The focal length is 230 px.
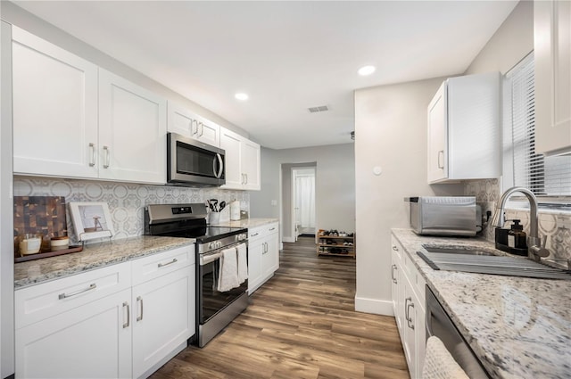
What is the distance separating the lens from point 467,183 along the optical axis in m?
2.20

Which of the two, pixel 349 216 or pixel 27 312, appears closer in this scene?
pixel 27 312

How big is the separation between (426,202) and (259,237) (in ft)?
6.76

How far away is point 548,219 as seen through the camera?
1209mm

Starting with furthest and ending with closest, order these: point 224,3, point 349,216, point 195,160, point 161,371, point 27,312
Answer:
point 349,216 > point 195,160 > point 161,371 > point 224,3 > point 27,312

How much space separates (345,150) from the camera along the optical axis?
17.1 ft

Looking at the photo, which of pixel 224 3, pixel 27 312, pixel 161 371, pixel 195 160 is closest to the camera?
pixel 27 312

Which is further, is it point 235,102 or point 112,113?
point 235,102

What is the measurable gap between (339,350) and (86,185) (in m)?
2.42

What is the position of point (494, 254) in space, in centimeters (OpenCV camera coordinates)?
(129, 40, 140)

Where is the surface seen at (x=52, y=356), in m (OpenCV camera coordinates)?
(-1.12, 0.80, 1.09)

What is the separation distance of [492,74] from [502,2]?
0.42m

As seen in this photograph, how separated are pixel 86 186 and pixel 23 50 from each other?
0.91 m

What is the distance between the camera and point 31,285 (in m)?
1.02

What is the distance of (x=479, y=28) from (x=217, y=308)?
10.1 ft

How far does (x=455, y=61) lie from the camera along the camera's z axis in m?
2.03

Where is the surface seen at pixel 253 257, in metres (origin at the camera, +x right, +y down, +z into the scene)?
(-0.42, 0.90, 3.00)

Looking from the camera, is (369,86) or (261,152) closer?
(369,86)

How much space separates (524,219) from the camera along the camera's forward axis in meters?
1.42

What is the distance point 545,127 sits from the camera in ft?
2.58

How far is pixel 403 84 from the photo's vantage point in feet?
7.90

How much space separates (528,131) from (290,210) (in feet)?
17.0

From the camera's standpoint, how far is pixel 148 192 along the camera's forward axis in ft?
7.50
